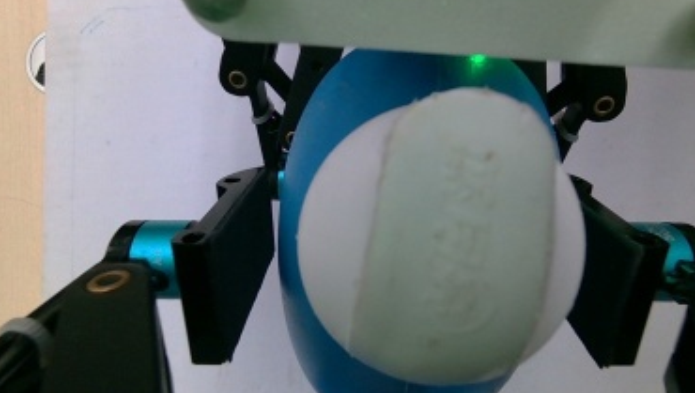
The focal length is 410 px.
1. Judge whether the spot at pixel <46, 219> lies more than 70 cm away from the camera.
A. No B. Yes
A
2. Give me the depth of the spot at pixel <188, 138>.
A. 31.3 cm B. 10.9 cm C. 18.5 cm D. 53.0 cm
A
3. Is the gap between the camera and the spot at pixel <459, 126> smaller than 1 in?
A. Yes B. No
B
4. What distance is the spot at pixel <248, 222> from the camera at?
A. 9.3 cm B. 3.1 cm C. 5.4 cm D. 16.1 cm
A
